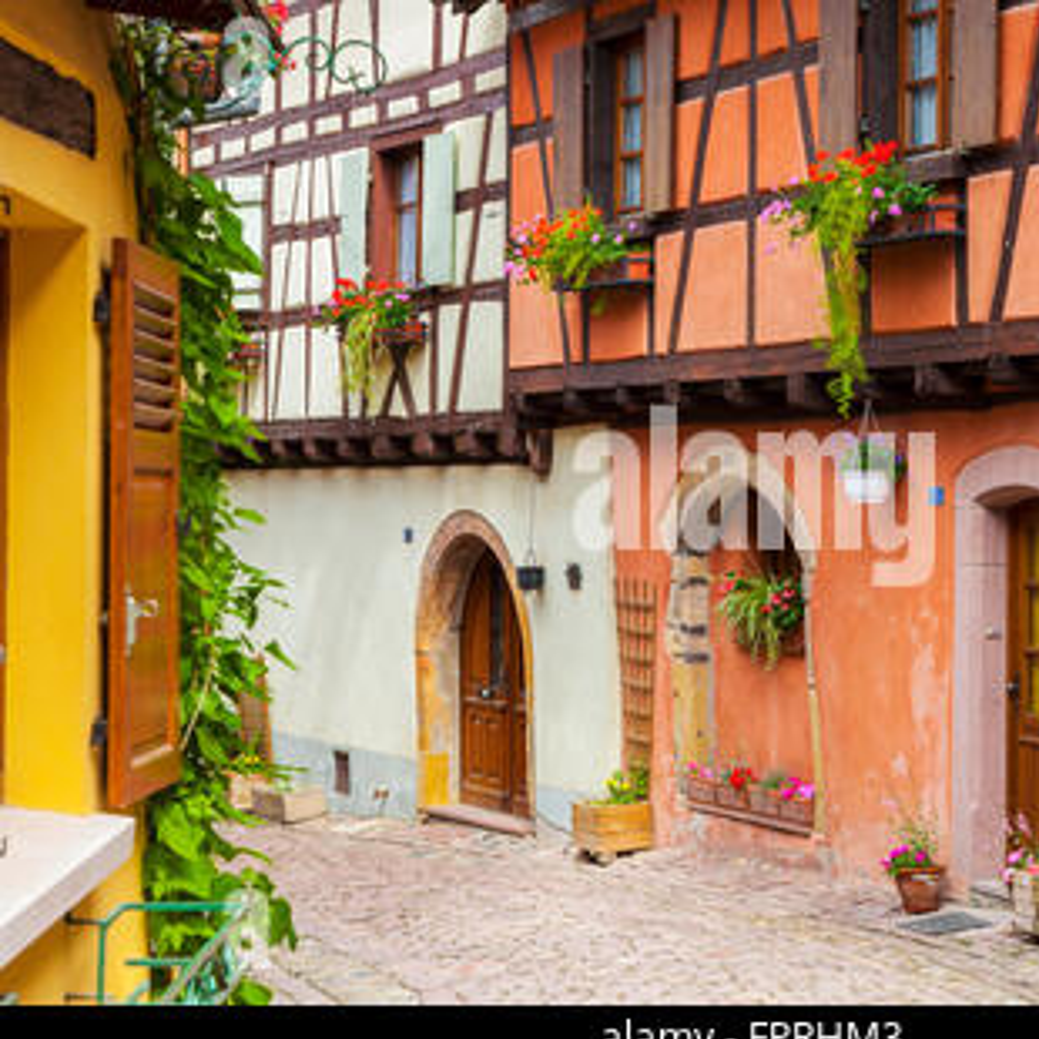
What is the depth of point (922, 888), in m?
9.215
